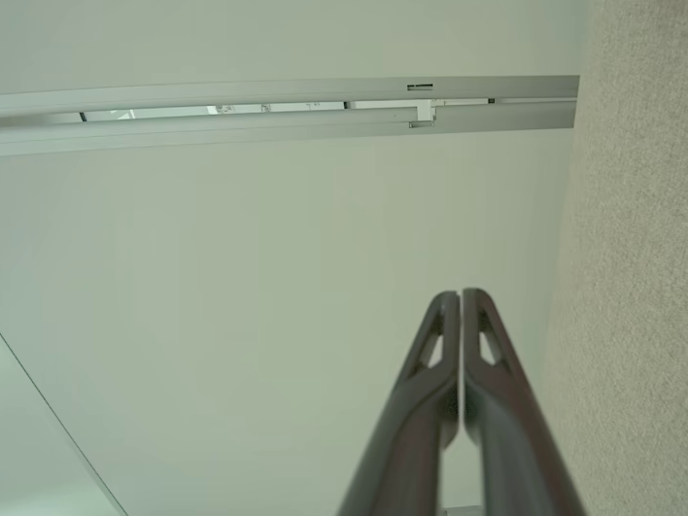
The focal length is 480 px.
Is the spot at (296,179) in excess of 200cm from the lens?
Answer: No.
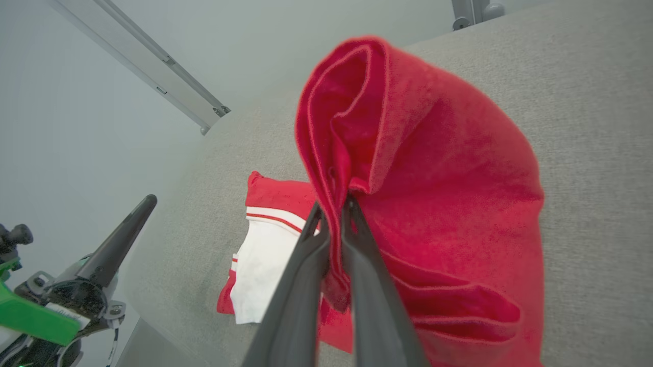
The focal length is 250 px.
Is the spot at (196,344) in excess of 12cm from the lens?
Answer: Yes.
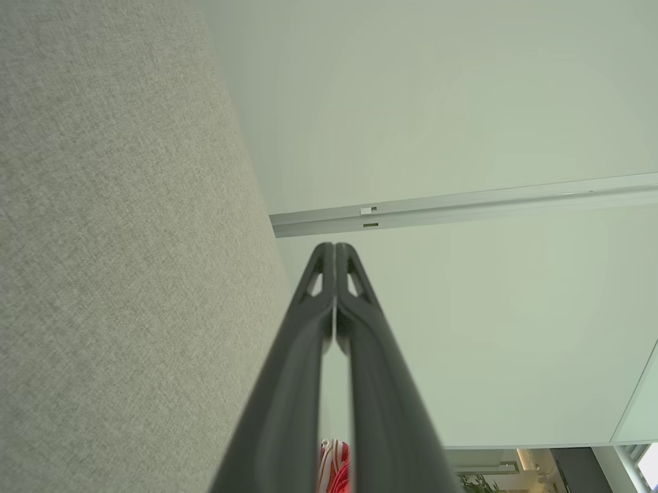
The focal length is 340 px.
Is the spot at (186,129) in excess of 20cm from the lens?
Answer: Yes.
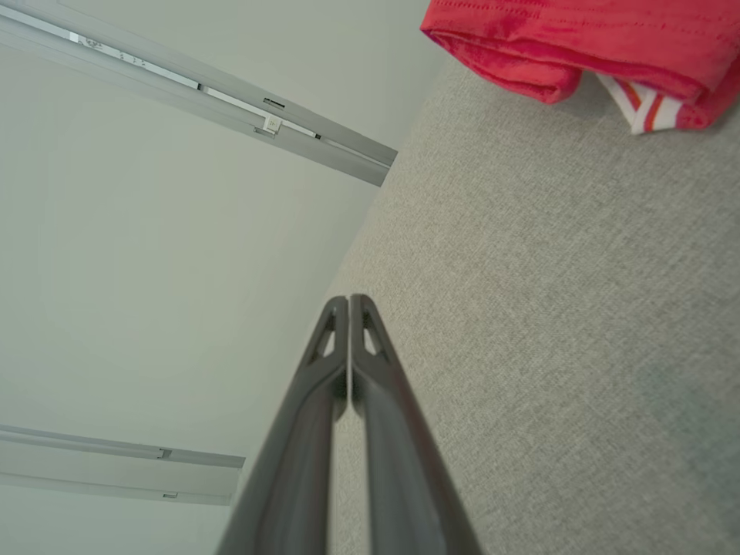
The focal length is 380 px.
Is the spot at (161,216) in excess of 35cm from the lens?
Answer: Yes.
